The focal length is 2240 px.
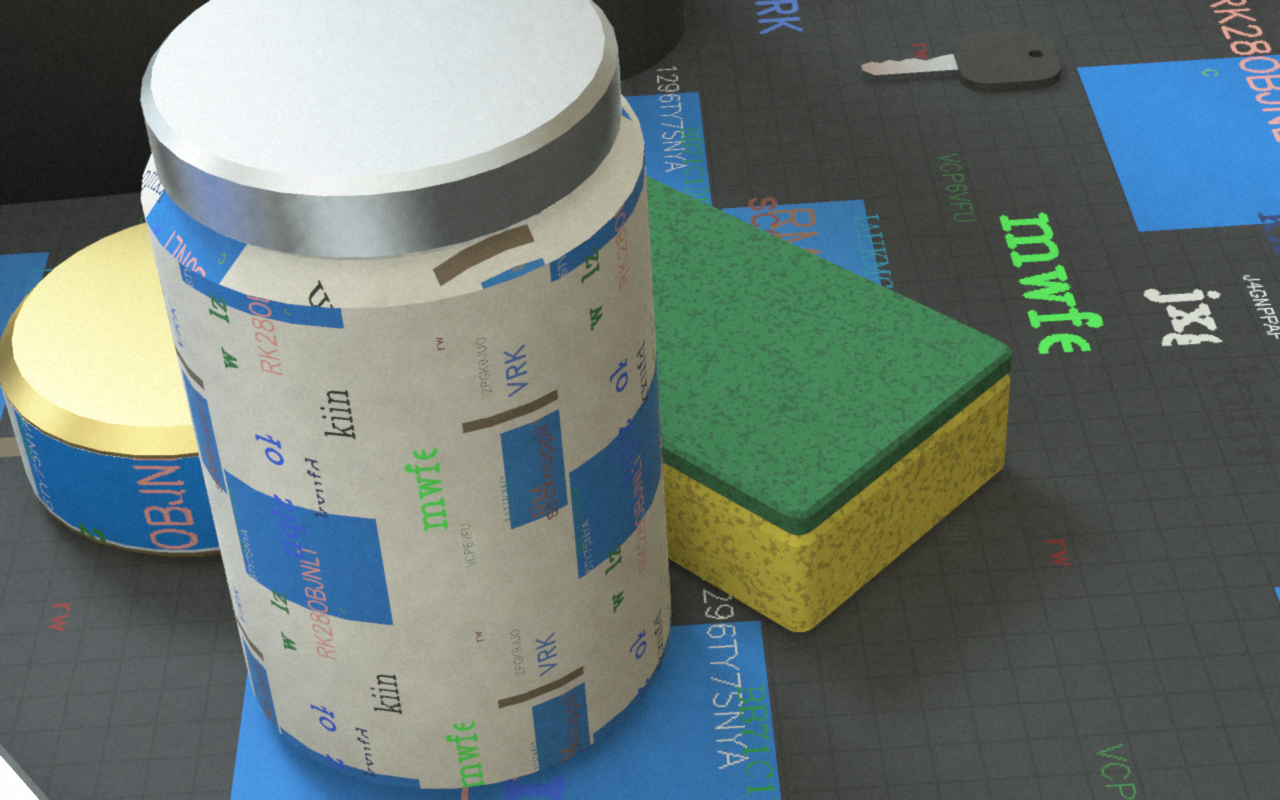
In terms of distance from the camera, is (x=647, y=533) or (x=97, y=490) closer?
(x=647, y=533)

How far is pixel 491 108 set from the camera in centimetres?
34.1

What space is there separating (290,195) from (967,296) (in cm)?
23.1

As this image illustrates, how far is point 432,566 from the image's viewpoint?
36.9cm

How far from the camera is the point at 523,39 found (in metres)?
0.36

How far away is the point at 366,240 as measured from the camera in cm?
33.2

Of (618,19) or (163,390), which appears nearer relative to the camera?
(163,390)

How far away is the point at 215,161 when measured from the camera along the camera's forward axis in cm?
33.4

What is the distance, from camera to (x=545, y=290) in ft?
1.13

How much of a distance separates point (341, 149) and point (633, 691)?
0.13 m

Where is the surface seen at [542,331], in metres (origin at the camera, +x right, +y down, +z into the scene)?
(-0.015, -0.011, 0.349)

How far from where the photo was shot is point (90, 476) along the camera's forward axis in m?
0.45

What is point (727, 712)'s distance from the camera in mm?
423

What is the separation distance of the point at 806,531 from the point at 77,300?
0.553 feet

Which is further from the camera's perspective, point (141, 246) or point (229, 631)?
point (141, 246)

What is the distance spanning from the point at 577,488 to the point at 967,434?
0.362 feet

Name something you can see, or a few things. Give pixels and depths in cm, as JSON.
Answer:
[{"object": "jar", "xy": [419, 370], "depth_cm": 34.4}]

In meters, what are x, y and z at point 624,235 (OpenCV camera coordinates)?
(-0.002, -0.026, 0.358)
